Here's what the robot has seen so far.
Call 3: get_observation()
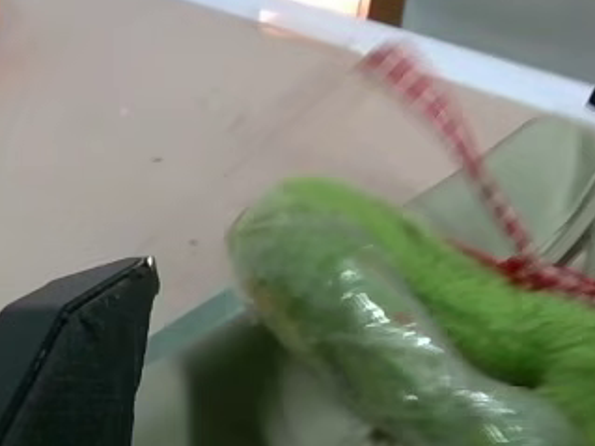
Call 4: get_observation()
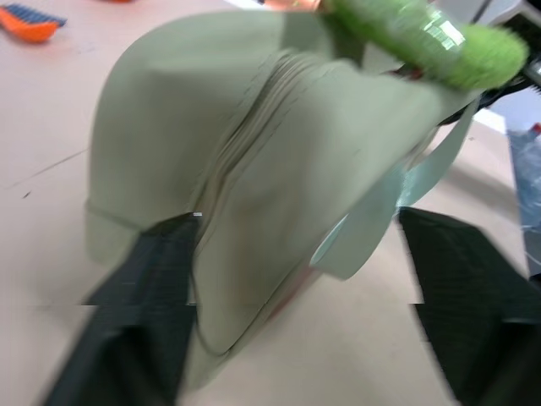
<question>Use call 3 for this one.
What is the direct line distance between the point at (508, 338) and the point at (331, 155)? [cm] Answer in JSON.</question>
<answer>{"estimate_cm": 37.8}</answer>
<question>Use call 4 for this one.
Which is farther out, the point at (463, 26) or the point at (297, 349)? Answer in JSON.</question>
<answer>{"estimate": "point at (297, 349)"}</answer>
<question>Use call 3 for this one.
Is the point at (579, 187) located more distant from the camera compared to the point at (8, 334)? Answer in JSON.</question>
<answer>{"estimate": true}</answer>
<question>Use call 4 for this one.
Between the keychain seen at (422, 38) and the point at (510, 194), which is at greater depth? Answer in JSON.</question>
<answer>{"estimate": "point at (510, 194)"}</answer>
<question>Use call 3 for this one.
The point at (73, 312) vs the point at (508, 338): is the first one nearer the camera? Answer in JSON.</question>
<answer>{"estimate": true}</answer>
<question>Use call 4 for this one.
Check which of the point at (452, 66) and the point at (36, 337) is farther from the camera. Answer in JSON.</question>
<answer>{"estimate": "point at (36, 337)"}</answer>
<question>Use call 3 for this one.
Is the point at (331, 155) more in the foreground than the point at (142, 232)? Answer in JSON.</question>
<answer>{"estimate": false}</answer>
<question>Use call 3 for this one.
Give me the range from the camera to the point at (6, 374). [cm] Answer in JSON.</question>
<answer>{"estimate_cm": 7.0}</answer>
